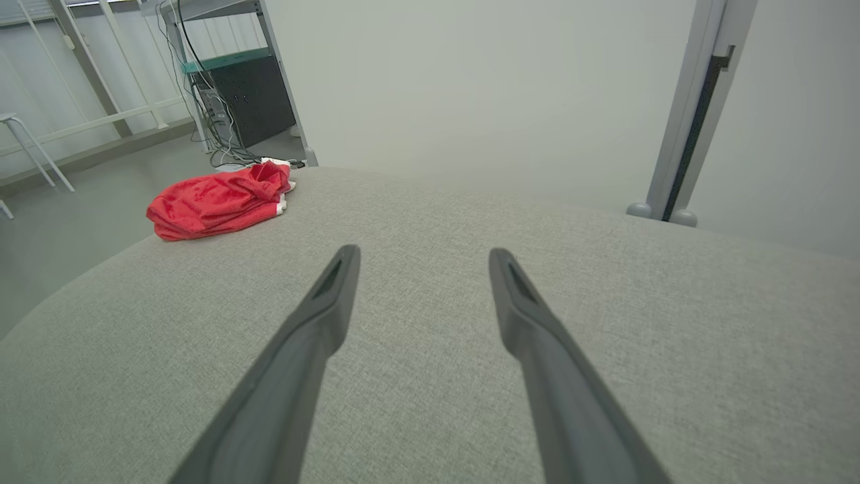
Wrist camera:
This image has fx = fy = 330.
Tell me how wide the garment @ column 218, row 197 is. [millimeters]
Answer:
roughly 81mm
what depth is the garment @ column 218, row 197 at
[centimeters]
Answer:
roughly 40.6cm
